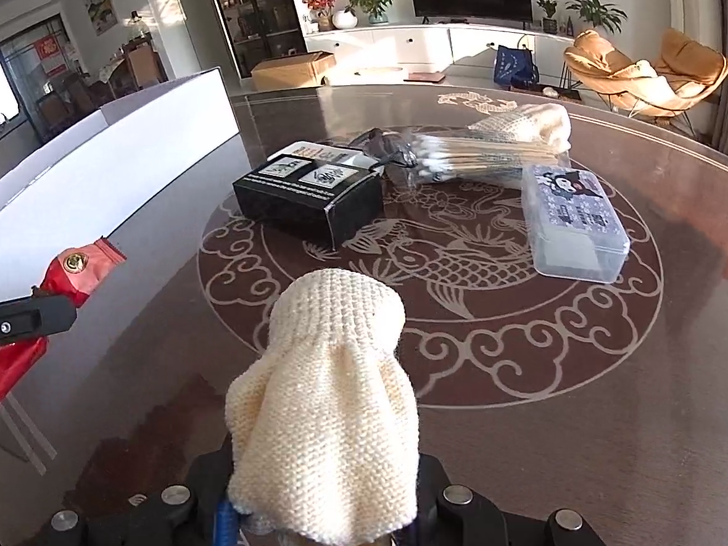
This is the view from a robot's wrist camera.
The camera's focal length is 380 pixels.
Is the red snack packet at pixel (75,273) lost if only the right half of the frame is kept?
yes
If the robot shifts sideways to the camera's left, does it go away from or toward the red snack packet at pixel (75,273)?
toward
